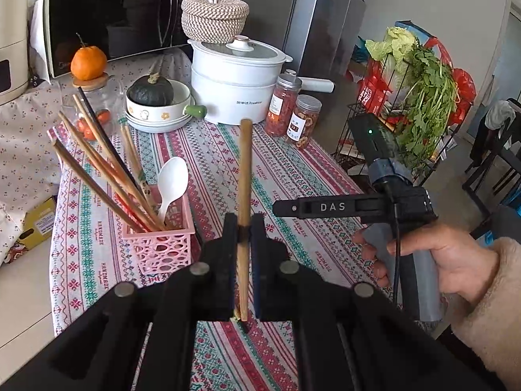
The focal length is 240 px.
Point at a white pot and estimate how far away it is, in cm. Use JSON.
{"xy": [235, 76], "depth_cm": 49.3}
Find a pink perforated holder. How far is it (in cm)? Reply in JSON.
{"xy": [160, 252], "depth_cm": 25.3}
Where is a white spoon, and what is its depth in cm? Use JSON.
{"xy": [173, 173], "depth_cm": 26.8}
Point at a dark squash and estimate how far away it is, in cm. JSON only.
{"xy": [151, 90], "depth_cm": 46.9}
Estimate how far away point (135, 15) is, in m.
0.517
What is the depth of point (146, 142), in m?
0.485
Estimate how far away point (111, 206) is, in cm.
19.2
